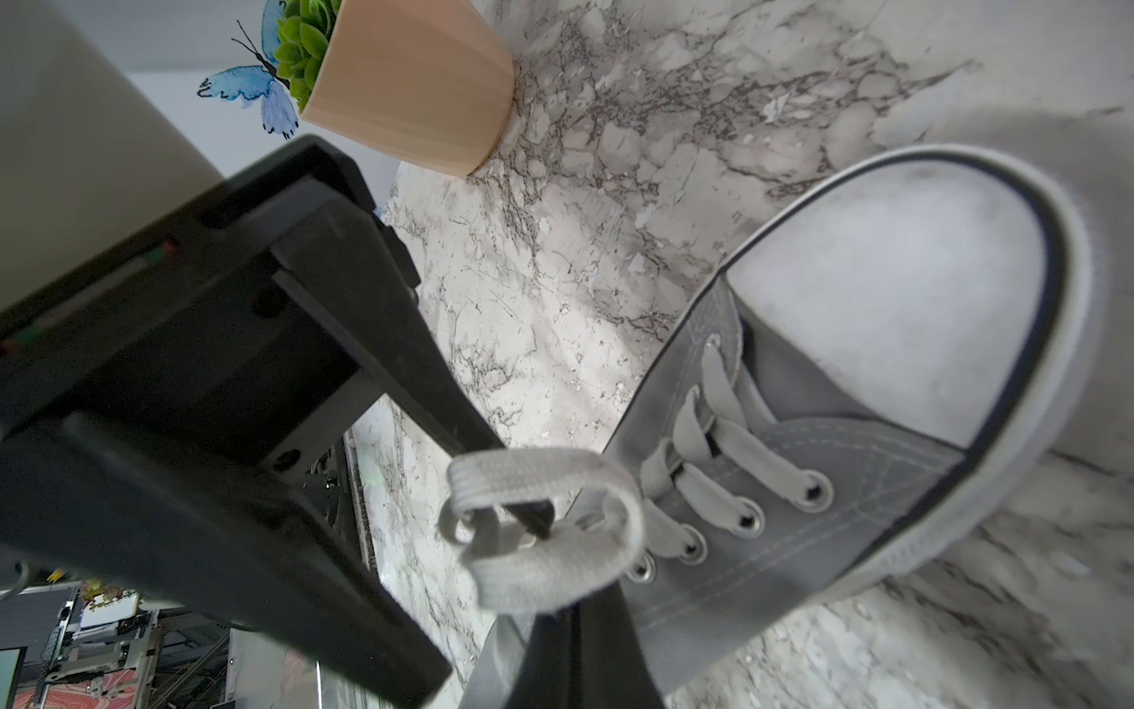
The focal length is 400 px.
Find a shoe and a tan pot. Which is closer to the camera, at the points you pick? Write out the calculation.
Shoe: pixel (860, 390), depth: about 8.8 cm
Tan pot: pixel (415, 82), depth: about 26.5 cm
Depths: 8.8 < 26.5
Answer: shoe
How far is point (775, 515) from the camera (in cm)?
9.6
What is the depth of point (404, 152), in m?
0.308
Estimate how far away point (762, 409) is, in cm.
10.3
